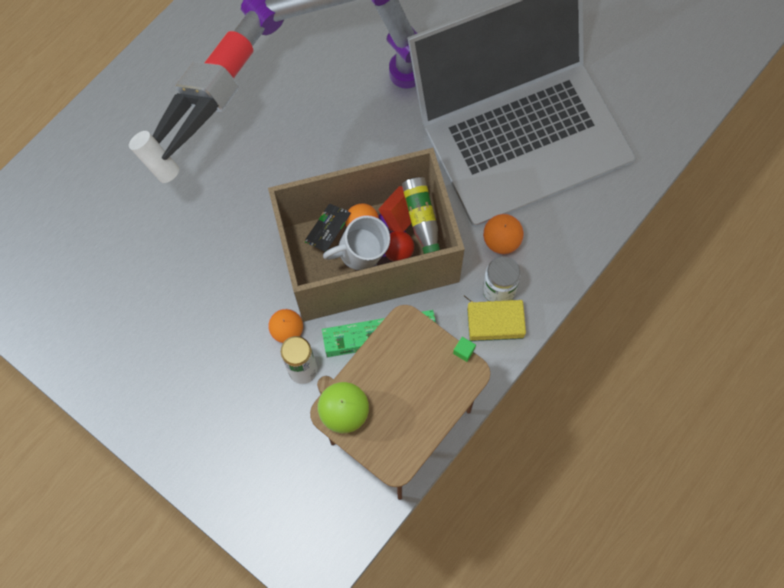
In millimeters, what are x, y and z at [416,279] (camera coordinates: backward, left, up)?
(-1867, -44, 25)

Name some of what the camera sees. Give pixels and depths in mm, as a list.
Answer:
- mug (362, 243): 1848 mm
- jar (501, 279): 1837 mm

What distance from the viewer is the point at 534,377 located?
2636 millimetres

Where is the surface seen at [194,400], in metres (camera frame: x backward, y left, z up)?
(-1.878, 0.356, -0.191)

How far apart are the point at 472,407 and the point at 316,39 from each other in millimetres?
817

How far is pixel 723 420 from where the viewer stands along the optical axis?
8.516ft

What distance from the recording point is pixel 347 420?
1.532 metres

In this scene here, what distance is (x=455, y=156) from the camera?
2015 millimetres

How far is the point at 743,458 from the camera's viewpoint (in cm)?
256.5

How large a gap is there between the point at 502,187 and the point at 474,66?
0.764ft

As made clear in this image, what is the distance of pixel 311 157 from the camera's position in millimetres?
2031

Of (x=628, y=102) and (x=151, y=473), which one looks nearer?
(x=151, y=473)

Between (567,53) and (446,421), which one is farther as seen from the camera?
(567,53)

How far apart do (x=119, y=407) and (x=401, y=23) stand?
2.799 ft

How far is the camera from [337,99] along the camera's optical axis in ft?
6.795

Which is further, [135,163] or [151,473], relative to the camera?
[135,163]

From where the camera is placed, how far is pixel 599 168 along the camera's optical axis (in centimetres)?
200.3

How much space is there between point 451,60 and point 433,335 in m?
0.587
